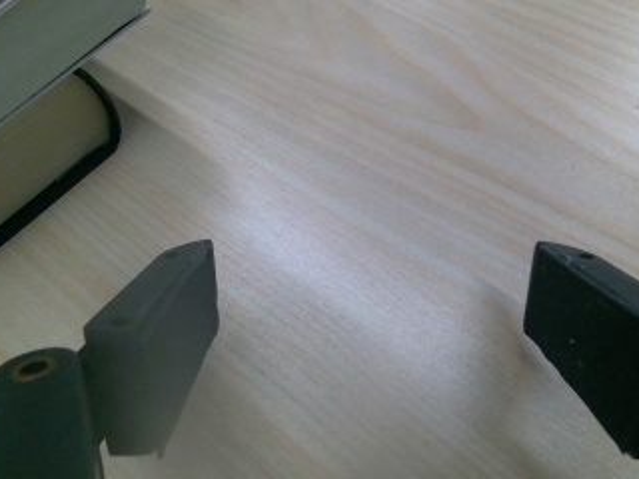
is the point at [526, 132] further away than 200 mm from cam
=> Nope.
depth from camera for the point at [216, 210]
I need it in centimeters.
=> 12.6 cm.
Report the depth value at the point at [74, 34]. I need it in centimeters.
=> 9.2 cm.
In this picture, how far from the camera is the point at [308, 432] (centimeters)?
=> 10.2 cm.
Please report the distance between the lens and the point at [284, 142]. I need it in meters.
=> 0.136 m.
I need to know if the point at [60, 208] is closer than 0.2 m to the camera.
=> Yep.
